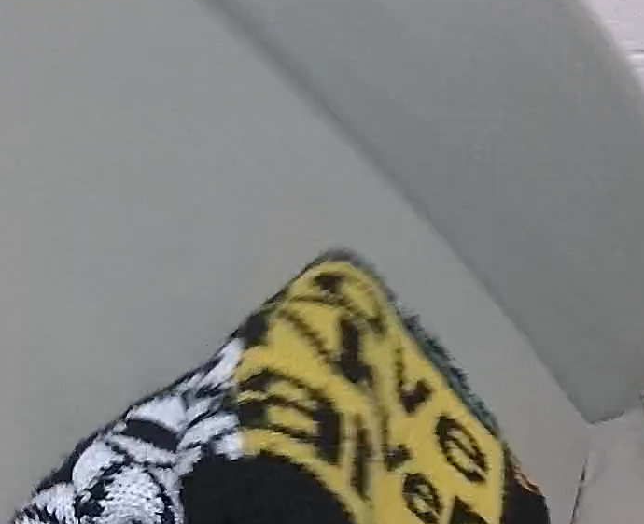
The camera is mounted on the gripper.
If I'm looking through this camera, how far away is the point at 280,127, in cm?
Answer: The point at 280,127 sits about 51.8 cm away.
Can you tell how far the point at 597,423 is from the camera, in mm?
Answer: The camera is 685 mm from the point at 597,423.
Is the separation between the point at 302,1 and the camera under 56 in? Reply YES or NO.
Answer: YES
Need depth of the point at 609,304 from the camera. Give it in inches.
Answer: About 25.8 in.
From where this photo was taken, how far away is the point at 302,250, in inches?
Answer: The point at 302,250 sits about 17.4 in away.
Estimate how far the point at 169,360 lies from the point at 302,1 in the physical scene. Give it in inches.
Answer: roughly 15.3 in
